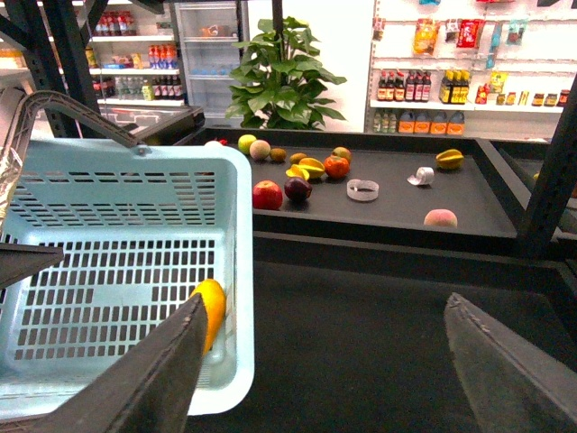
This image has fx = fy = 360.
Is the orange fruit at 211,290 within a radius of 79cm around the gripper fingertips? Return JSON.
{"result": true}
